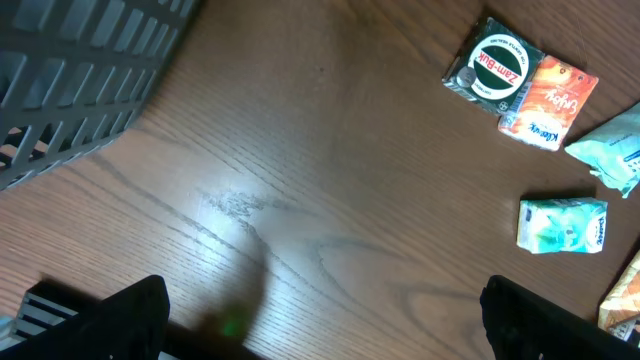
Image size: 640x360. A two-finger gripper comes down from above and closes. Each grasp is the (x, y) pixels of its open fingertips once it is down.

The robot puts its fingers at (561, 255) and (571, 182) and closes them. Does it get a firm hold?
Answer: Yes

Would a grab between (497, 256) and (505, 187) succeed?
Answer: No

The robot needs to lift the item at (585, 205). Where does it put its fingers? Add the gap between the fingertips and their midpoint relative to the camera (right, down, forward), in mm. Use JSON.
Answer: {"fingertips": [[539, 255], [549, 186]], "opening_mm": 77, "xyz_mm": [234, 43, 339]}

